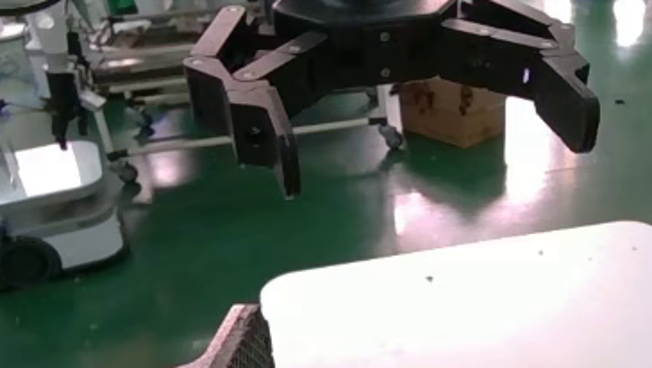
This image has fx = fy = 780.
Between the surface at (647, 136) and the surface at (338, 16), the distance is 10.1 ft.
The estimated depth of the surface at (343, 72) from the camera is 1.2 ft.
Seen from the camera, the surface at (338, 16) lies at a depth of 1.1 ft.
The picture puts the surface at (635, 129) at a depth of 10.4 ft.
